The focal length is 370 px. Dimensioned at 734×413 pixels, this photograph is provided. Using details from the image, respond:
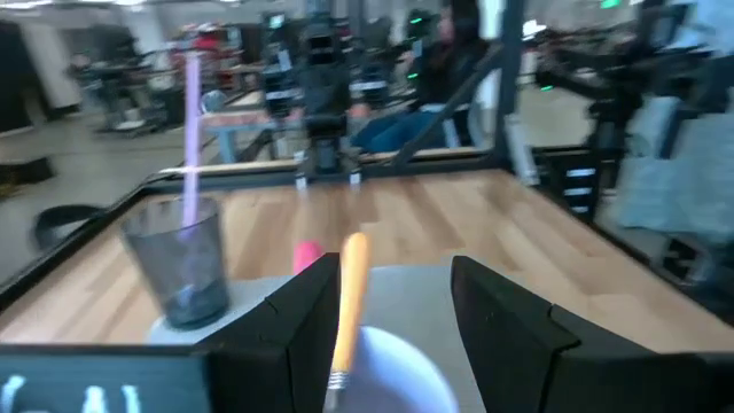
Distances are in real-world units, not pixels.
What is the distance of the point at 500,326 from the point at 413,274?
0.402 metres

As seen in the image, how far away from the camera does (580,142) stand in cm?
97.6

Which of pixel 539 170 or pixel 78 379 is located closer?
pixel 78 379

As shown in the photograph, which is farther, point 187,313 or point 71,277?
point 71,277

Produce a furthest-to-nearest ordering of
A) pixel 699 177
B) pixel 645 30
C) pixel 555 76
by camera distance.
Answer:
pixel 699 177 > pixel 555 76 > pixel 645 30

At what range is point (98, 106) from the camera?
191.24 inches

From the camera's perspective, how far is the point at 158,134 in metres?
5.278

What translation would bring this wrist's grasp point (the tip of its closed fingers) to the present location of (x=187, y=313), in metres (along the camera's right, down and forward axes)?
(-0.198, 0.089, 0.272)

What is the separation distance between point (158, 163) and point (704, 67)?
4.883m

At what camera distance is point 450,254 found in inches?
20.37

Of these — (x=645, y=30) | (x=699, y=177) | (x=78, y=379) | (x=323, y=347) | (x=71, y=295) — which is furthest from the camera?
(x=699, y=177)

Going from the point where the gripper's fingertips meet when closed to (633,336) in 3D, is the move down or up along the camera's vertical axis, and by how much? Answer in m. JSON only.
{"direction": "down", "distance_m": 0.104}

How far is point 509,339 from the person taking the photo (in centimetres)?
7.3

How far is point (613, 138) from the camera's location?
0.879 m

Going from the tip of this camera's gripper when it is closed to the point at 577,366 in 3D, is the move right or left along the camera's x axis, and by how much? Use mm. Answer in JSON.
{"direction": "right", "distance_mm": 21}

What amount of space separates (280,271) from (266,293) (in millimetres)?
51

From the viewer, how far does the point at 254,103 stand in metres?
2.184

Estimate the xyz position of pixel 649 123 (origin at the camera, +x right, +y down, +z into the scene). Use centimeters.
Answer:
(65.4, -20.1, 85.7)

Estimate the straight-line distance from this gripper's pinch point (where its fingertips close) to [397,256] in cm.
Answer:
41.3

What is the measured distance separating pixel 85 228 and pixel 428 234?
559 millimetres

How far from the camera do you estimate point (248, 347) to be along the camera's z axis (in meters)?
0.056

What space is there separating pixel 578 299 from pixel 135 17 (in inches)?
228.47

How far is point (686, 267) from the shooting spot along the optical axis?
0.404m

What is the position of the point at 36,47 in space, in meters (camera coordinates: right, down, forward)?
(-4.074, -1.979, 4.499)

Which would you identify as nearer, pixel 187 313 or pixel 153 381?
pixel 153 381

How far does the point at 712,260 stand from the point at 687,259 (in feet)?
0.074

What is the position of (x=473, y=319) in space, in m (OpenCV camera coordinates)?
(0.025, 0.027, 0.090)
